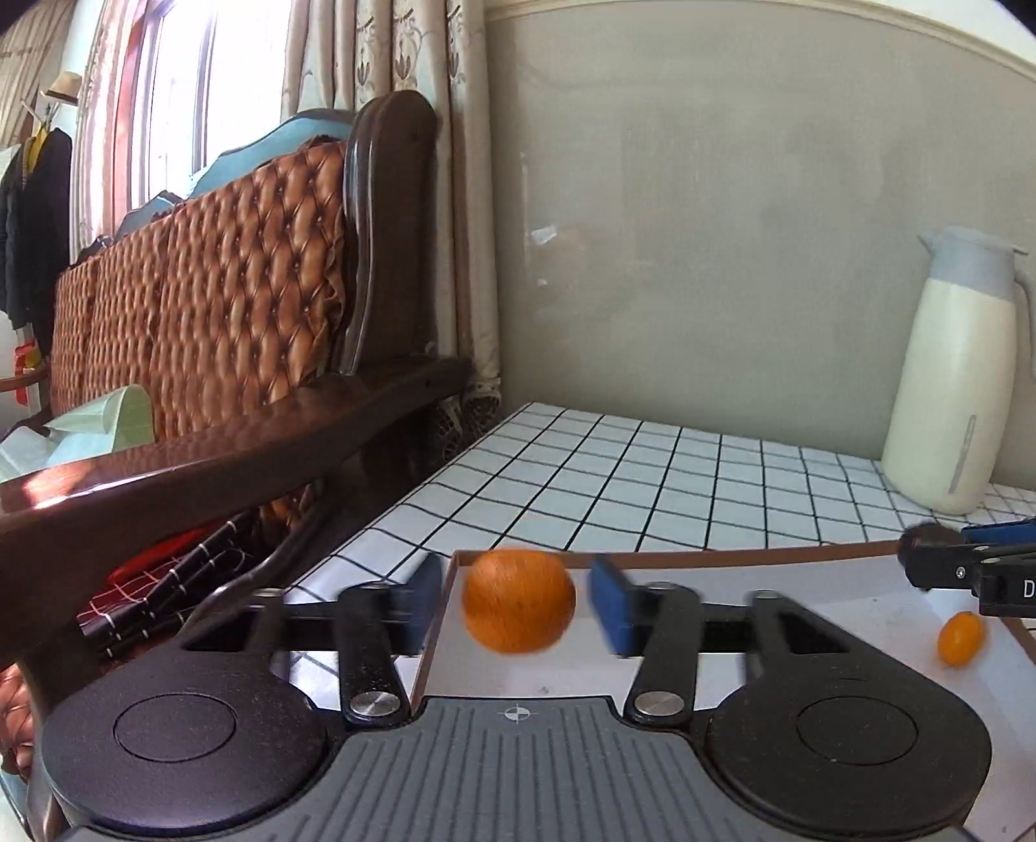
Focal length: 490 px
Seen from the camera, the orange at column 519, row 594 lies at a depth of 12.9 cm.
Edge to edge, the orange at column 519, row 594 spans 3.3 cm.
